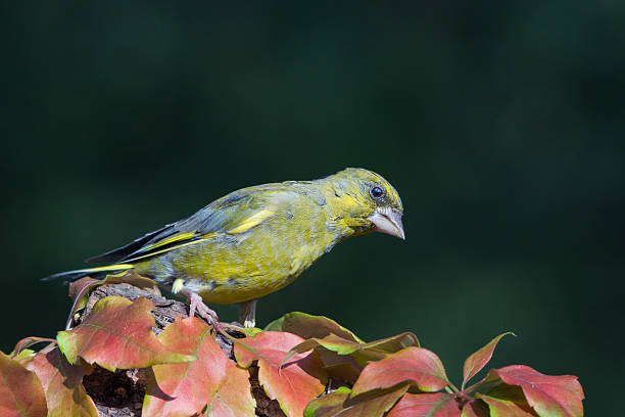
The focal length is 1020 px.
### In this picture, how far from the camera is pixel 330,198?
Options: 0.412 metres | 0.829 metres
0.412 metres

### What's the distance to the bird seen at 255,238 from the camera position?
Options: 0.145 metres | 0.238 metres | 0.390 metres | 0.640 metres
0.390 metres

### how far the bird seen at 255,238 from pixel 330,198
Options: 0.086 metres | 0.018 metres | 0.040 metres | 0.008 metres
0.040 metres

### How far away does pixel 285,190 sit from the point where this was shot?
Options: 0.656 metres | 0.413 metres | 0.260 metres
0.413 metres

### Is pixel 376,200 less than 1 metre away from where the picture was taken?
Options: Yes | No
Yes

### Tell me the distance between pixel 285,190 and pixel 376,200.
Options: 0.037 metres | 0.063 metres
0.037 metres

